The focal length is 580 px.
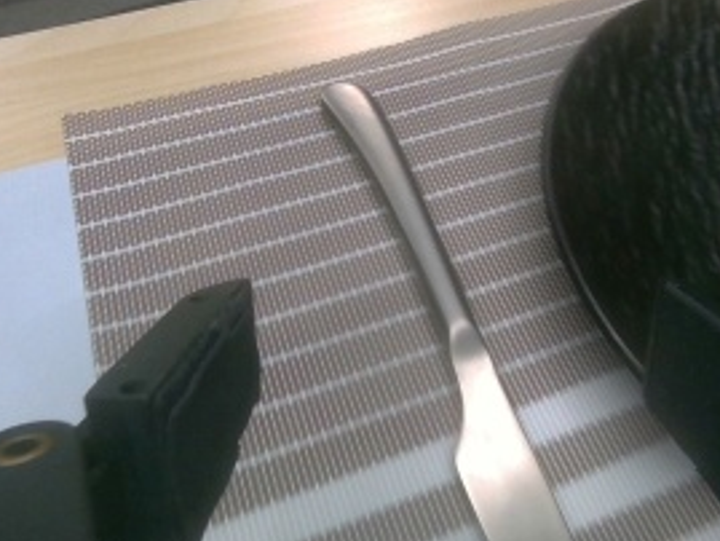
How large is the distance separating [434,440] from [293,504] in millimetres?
40

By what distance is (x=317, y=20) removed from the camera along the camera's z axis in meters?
0.268

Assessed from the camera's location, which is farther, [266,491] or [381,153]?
[381,153]

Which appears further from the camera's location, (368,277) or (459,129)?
(459,129)

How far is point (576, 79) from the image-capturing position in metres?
0.187

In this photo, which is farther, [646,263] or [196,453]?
[646,263]

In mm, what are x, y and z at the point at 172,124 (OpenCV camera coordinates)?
(-66, -52, 211)

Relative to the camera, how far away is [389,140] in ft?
0.662

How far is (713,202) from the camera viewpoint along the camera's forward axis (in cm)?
17.9

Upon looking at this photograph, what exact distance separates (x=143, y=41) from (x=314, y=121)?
0.349 ft

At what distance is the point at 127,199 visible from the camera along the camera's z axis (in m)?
0.195

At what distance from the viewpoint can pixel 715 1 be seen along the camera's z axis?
20.9 cm

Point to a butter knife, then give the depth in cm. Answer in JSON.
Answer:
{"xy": [459, 360], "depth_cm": 16.4}

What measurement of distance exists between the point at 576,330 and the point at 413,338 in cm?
4.9

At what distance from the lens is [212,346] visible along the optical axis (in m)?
0.083

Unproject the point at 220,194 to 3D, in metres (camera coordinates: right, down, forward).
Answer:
(-0.046, -0.025, 0.196)

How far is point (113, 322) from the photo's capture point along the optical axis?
0.569 ft

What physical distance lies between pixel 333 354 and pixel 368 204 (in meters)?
0.054
